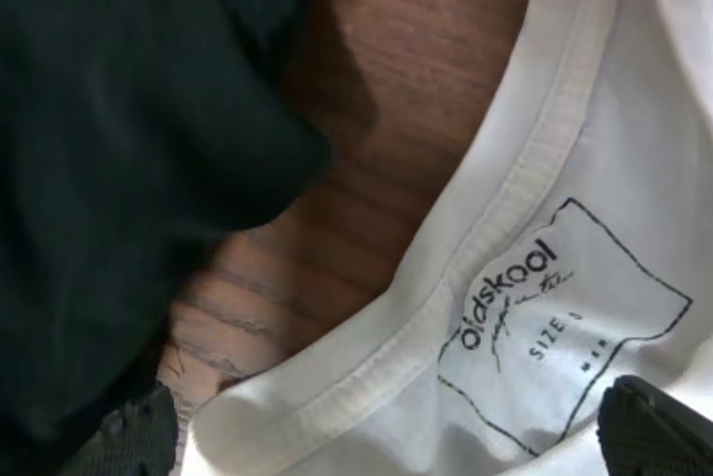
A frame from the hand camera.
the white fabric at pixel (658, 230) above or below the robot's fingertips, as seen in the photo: above
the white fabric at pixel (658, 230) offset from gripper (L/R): right 2.7 in
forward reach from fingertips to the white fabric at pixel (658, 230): 2.2 in
